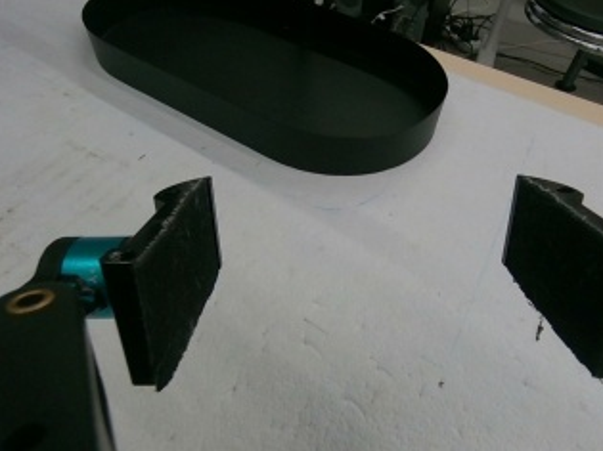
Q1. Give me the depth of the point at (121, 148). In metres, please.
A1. 0.268 m

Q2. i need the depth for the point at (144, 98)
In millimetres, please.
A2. 305 mm

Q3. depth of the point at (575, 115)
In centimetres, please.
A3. 32.5 cm

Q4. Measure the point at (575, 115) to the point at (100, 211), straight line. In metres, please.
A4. 0.355 m

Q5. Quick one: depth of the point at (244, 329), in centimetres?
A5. 18.8 cm

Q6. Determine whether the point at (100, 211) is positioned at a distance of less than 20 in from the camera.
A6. Yep

